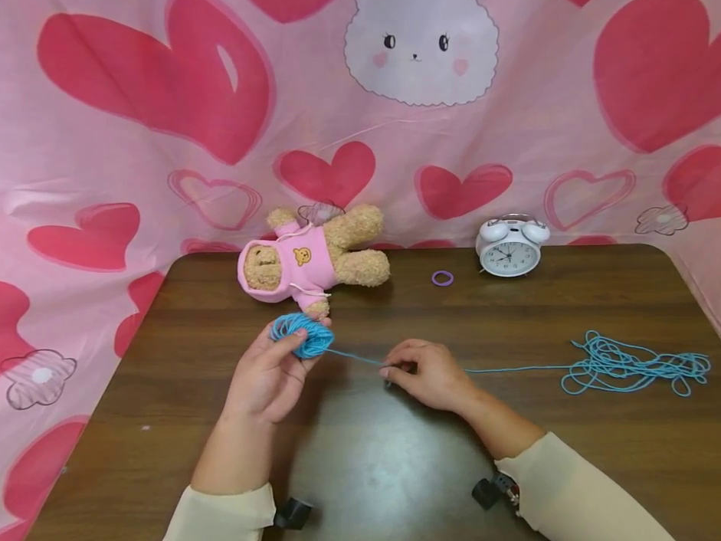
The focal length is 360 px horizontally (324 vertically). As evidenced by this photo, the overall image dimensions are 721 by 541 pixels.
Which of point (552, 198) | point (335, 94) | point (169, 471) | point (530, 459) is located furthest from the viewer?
point (552, 198)

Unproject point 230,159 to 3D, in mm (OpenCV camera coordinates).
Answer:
(-188, -180, 541)

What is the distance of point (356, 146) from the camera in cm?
53.4

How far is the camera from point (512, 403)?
50.4cm

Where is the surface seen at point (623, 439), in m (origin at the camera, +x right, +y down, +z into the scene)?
(0.359, 0.257, 0.451)

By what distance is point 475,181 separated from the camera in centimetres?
54.0

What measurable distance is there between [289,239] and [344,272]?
123mm

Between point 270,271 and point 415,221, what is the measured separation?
268mm

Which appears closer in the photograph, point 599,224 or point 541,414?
point 541,414

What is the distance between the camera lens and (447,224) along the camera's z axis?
631 mm

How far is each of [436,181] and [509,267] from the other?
0.232 m

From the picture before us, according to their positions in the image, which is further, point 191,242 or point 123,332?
point 191,242

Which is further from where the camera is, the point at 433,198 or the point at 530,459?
the point at 433,198

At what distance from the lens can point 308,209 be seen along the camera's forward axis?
2.181ft

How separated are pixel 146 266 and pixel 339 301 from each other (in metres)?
0.351

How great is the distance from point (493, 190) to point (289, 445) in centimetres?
53.6

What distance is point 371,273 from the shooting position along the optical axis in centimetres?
56.9

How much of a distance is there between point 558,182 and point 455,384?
390mm

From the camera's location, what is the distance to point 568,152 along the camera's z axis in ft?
1.618

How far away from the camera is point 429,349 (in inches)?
18.47

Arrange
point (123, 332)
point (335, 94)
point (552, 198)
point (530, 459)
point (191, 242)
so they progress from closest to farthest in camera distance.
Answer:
1. point (530, 459)
2. point (335, 94)
3. point (552, 198)
4. point (123, 332)
5. point (191, 242)

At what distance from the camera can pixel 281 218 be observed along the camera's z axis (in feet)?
2.150

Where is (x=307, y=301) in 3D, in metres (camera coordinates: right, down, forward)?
(-0.091, 0.060, 0.634)
